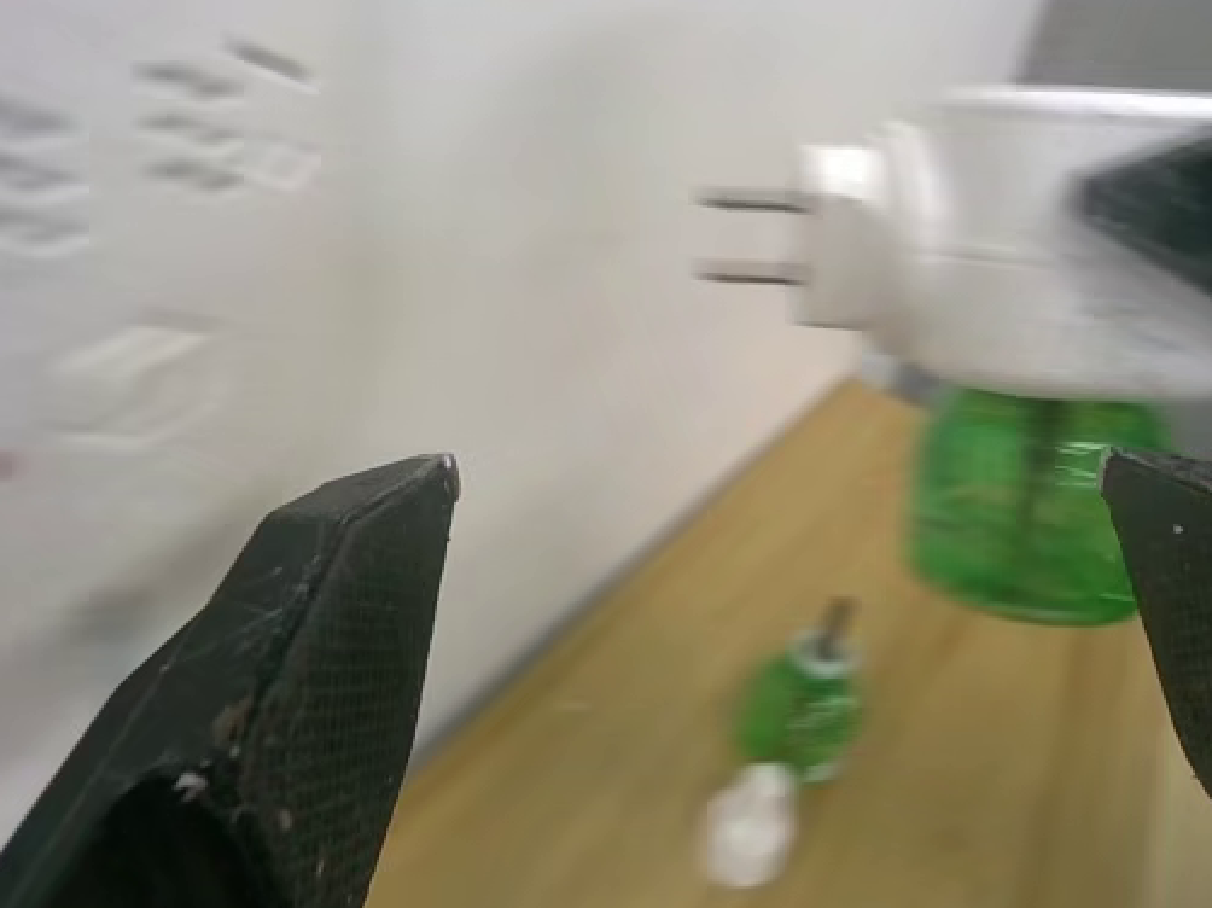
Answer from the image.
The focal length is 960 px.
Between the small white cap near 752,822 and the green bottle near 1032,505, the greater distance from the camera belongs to the small white cap.
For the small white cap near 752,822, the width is 3.0 centimetres.
